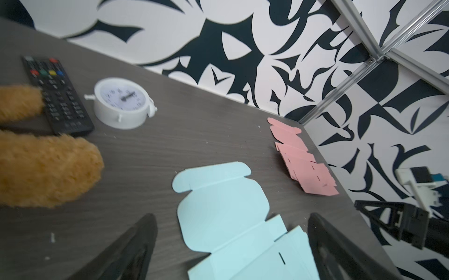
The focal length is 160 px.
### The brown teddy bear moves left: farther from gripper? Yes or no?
yes

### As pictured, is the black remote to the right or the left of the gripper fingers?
left

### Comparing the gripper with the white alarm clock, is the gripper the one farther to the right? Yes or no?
yes

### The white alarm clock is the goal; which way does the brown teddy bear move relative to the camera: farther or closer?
farther

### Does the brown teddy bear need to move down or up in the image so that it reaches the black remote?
up

